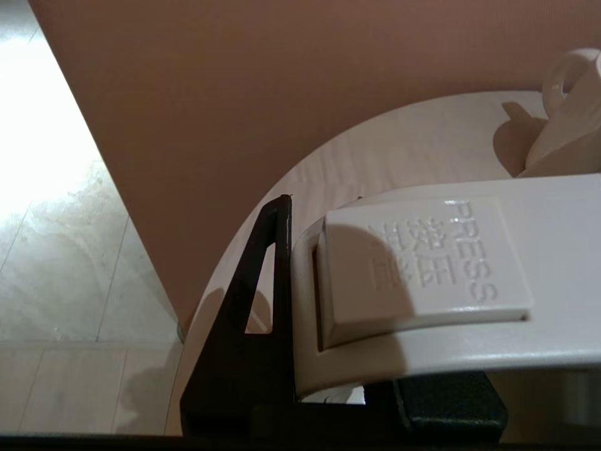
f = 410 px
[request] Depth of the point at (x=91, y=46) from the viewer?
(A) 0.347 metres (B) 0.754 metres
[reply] A
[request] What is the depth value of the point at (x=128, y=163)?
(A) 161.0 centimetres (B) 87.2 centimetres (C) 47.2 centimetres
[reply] C
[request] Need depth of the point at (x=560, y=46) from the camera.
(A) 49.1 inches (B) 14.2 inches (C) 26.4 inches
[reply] B
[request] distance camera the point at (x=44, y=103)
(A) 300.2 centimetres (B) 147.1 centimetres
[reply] B
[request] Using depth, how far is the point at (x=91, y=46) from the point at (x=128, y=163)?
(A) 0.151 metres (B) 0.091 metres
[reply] A
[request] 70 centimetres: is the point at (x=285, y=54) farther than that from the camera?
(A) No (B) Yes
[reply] A
